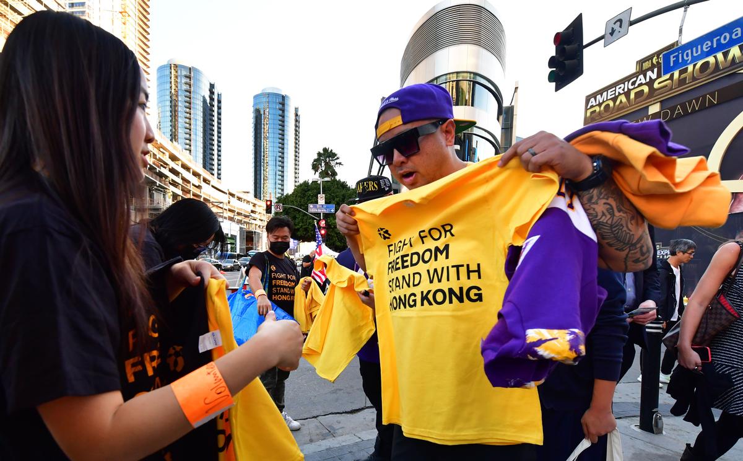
Give the 3D distance separating the black sunglasses at column 404, row 142 and the orange wristband at column 202, row 394. In millimetres, please. Answer in JSON.
=> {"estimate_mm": 686}
Please, the length of the black sunglasses at column 404, row 142? In millimetres, please. Answer in JSON.
=> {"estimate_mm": 187}
